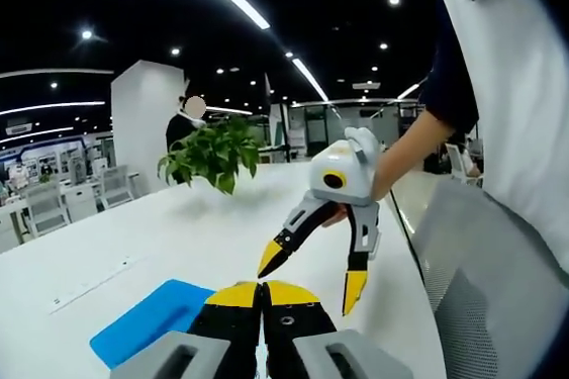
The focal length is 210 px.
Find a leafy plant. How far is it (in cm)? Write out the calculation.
Pixel: (211, 154)
Endpoints: (183, 179), (254, 138)
Span in the image = √((254 - 183)² + (179 - 138)²) = 82 px
Physical span ≈ 30.2 cm
Depth = focal length × physical span / span in the image = 210 × 30.2 / 82 = 77.3 cm
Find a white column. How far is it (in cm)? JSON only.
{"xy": [147, 91], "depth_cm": 286.4}
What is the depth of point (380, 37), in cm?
288.2
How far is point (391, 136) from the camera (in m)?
5.04
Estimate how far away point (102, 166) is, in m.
2.81
